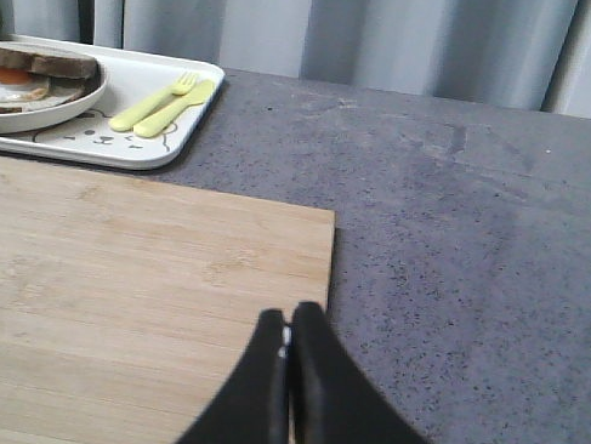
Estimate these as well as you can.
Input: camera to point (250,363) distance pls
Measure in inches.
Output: approximately 3.6 in
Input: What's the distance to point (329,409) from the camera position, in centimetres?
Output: approximately 7.8 cm
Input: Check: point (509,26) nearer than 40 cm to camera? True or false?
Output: false
